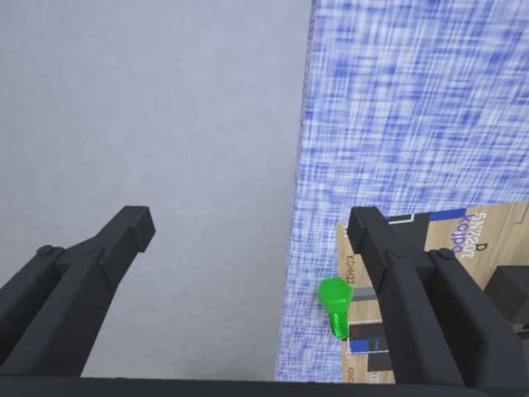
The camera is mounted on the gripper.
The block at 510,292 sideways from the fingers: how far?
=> 19.4cm to the right to line up with the block at 510,292.
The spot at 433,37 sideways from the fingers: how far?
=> 9.2cm to the right to line up with the spot at 433,37.
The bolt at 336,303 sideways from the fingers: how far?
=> 6.2cm to the right to line up with the bolt at 336,303.
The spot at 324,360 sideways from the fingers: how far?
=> 7.2cm to the right to line up with the spot at 324,360.
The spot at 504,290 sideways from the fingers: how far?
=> 19.4cm to the right to line up with the spot at 504,290.
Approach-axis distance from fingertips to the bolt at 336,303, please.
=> Approximately 3.8cm.
